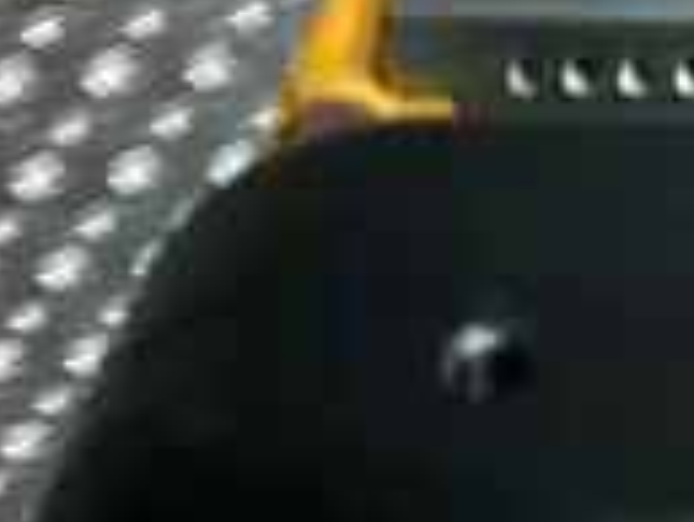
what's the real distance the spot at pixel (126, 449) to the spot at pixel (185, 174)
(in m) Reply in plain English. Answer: The estimated distance from the spot at pixel (185, 174) to the spot at pixel (126, 449) is 0.243 metres.
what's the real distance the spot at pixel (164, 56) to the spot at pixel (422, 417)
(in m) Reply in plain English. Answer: The estimated distance from the spot at pixel (422, 417) to the spot at pixel (164, 56) is 0.243 metres.
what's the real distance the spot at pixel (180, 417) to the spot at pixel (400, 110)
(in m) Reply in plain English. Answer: The estimated distance from the spot at pixel (400, 110) to the spot at pixel (180, 417) is 0.049 metres.
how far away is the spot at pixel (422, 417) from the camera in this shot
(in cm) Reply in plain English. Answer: The spot at pixel (422, 417) appears at a camera distance of 7.6 centimetres.
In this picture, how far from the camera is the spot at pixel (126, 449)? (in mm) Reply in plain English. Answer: The range from the camera to the spot at pixel (126, 449) is 81 millimetres.
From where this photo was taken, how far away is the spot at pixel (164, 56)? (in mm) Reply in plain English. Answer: The camera sees the spot at pixel (164, 56) at a depth of 311 millimetres.
